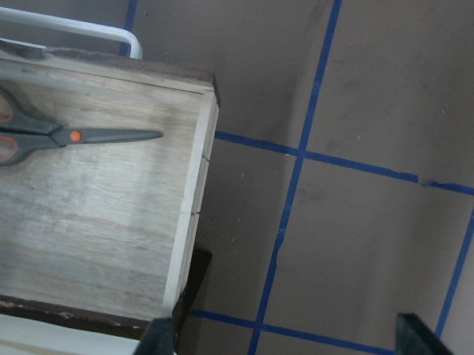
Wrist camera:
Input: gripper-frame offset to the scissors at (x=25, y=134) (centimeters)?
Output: left by 23.2 cm, up by 9.1 cm, forward by 19.6 cm
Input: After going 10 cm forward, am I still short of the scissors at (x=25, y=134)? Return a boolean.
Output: true
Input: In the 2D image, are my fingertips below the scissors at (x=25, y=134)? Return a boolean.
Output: true
